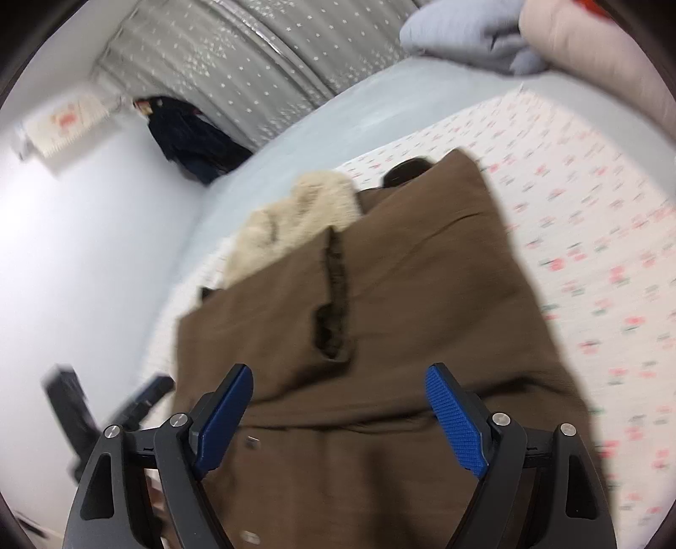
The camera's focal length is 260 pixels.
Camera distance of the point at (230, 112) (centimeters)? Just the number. 171.9
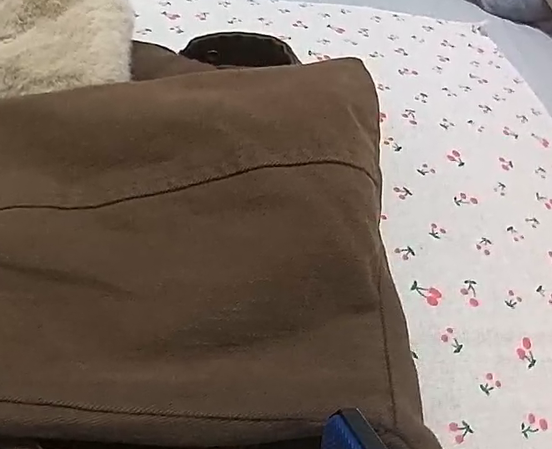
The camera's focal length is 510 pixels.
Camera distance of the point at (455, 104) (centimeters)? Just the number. 40.3
